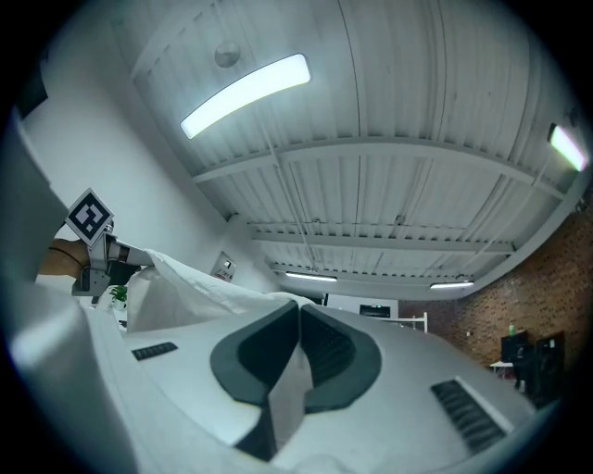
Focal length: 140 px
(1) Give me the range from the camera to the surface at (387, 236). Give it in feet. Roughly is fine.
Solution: Approximately 6ft.
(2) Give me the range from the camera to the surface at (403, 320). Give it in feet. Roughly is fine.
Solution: Approximately 7ft.
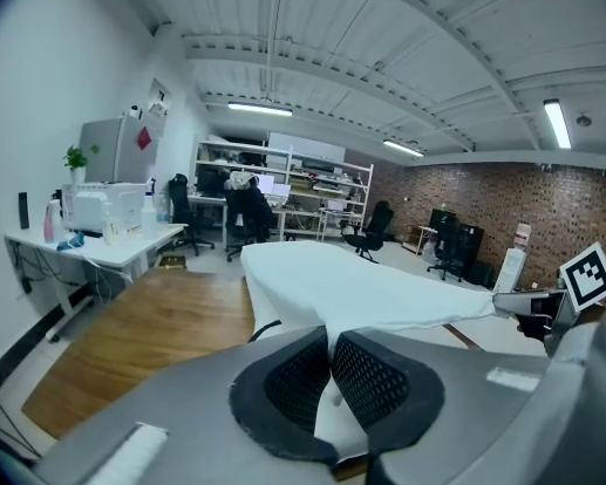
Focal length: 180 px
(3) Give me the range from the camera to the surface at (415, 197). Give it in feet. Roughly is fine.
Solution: Approximately 14ft.
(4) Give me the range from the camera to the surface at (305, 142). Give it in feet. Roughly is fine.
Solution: Approximately 17ft.
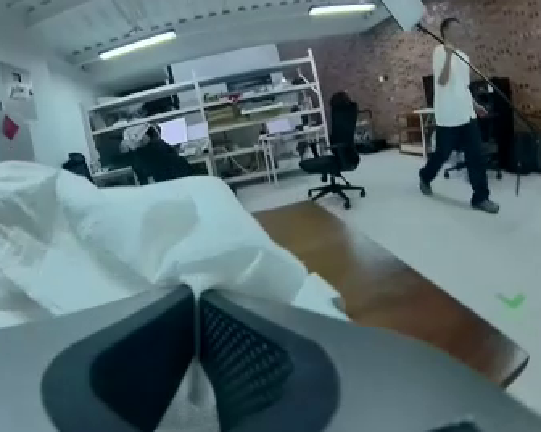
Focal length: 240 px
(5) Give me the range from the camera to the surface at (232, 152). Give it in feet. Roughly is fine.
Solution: Approximately 12ft.
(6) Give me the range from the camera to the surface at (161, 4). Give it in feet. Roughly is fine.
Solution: Approximately 7ft.
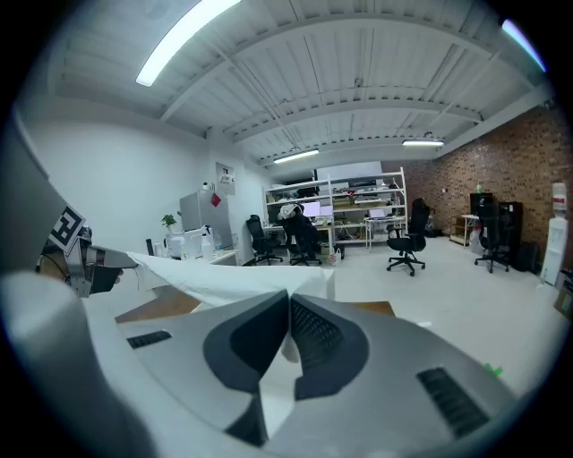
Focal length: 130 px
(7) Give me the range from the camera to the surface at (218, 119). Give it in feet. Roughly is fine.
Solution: Approximately 6ft.
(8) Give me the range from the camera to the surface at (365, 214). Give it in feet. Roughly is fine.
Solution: Approximately 11ft.
